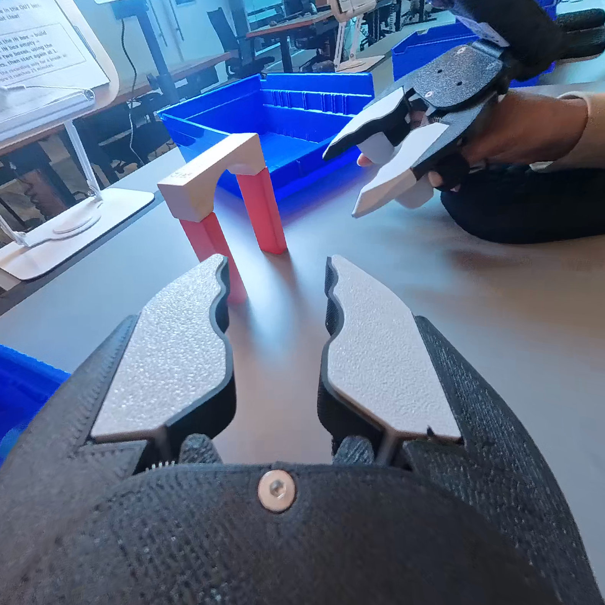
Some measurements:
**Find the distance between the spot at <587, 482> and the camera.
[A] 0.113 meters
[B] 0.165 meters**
[B] 0.165 meters

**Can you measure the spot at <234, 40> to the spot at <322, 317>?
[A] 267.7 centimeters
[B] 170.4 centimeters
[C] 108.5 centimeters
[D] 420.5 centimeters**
[D] 420.5 centimeters

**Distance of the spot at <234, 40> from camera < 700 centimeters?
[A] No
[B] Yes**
[B] Yes

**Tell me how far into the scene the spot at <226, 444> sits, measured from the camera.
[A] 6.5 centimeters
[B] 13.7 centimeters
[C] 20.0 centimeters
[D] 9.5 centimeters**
[C] 20.0 centimeters

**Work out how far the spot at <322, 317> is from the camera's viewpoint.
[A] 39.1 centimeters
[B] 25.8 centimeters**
[B] 25.8 centimeters

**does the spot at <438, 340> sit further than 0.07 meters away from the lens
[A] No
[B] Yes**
[B] Yes

